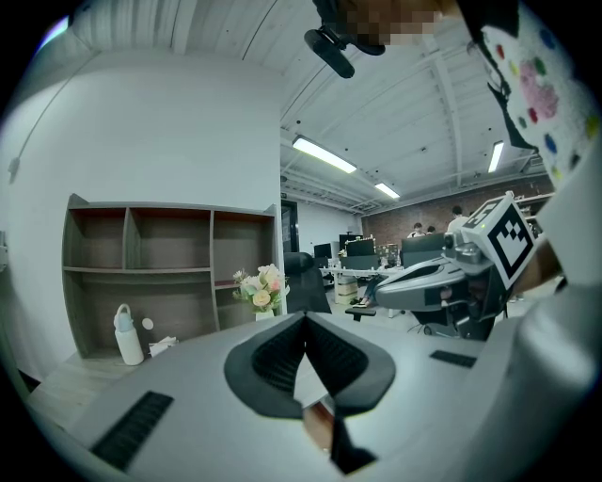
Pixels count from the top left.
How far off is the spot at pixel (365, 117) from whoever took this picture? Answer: 4.7 feet
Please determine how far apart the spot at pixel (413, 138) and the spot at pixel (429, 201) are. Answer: 9.1 feet
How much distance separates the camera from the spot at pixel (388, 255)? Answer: 6.8 feet
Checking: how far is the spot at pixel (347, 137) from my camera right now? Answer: 6.1 feet
